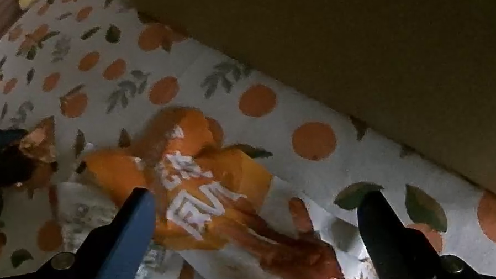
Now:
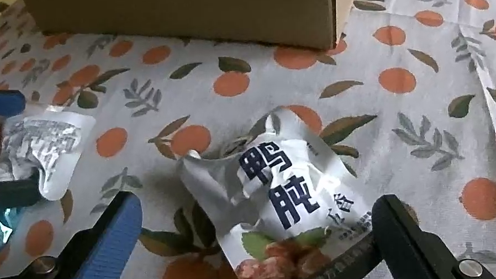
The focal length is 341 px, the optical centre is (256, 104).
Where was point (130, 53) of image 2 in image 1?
[273, 118]
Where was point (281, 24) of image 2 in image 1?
out of view
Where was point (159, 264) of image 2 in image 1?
out of view
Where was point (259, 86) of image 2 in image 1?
hidden
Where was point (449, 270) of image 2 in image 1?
on the gripper
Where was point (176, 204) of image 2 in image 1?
out of view
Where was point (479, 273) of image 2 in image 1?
on the gripper
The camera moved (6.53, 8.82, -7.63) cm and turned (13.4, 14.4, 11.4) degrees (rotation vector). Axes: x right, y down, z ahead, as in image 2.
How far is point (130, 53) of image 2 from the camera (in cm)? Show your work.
Same point in image 1: (273, 118)
Lens distortion: too large to triangulate
Estimated depth ~ 24.2 cm
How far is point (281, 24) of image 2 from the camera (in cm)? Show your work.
Same point in image 1: out of view, so can't triangulate
Estimated depth ~ 19.8 cm
